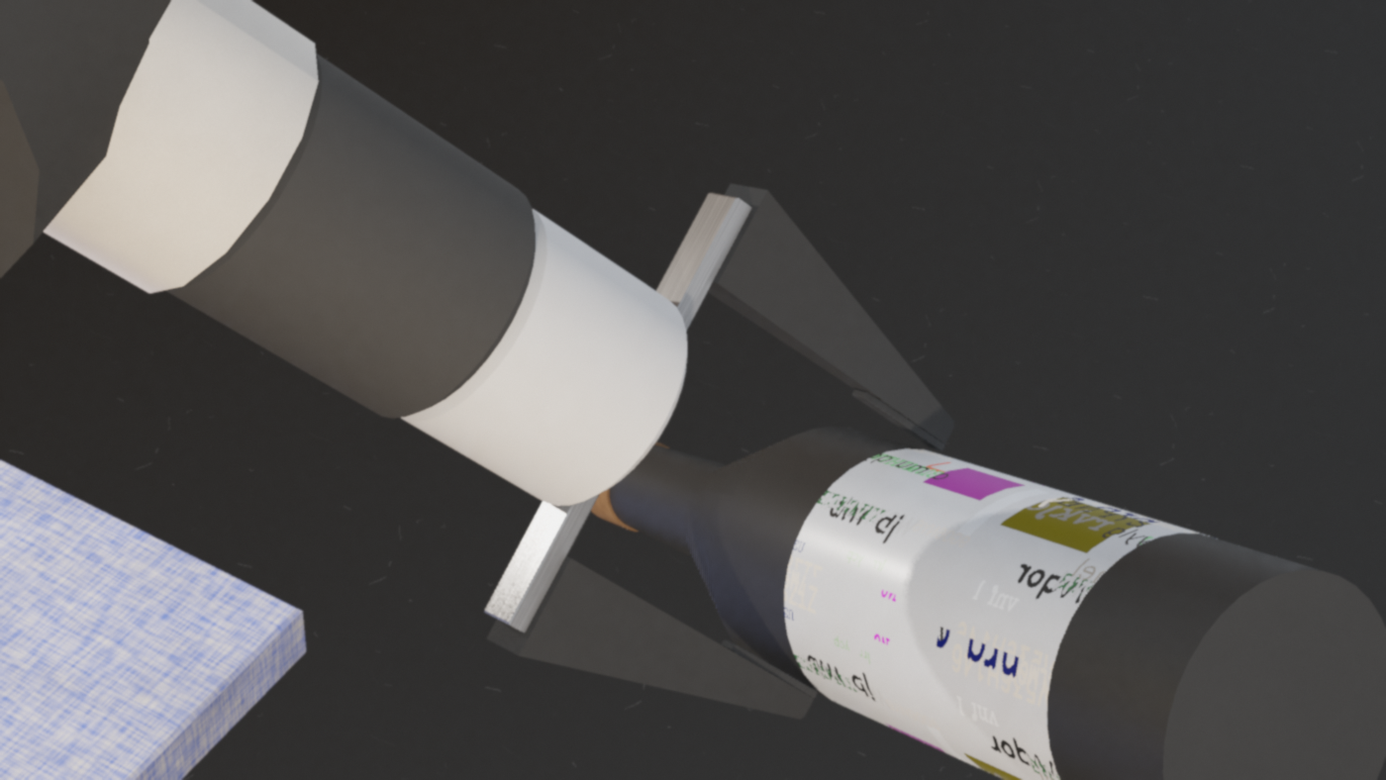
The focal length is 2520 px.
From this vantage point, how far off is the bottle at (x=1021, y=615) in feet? about 2.0 ft
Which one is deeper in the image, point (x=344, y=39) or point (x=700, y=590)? point (x=344, y=39)
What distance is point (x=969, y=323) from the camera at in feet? about 8.1 ft
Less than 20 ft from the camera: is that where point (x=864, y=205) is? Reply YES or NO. YES
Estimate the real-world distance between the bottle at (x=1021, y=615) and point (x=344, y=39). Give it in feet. about 7.4 ft
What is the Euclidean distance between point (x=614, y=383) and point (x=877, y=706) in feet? about 0.4 ft
